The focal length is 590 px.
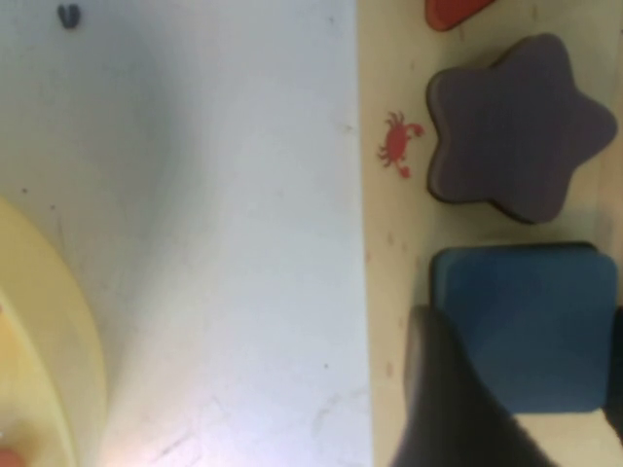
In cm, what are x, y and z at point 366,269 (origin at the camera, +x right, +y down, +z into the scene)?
(1.4, 0.7, 13.0)

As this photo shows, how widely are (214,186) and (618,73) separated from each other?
0.086m

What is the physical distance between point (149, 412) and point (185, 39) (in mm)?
84

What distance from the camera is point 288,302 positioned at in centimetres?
13.4

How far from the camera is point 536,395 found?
12.0 centimetres

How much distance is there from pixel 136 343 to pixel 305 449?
0.047 meters

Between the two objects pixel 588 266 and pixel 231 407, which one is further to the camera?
pixel 231 407

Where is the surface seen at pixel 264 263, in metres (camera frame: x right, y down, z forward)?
(-0.009, 0.005, 0.132)

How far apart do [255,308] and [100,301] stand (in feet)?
0.114

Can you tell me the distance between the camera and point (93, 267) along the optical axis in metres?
0.132

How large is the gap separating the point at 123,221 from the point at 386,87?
0.211ft

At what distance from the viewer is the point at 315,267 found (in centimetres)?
13.3

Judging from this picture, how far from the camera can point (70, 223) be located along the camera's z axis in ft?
0.429

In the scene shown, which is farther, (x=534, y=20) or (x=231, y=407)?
(x=231, y=407)

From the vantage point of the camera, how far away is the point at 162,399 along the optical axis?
0.138m

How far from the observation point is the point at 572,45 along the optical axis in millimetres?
118

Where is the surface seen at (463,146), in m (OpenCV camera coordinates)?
(0.032, -0.019, 0.118)

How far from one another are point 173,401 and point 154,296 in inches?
1.00

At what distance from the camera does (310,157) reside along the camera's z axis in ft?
0.422

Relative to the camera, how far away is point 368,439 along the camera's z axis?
0.140 metres
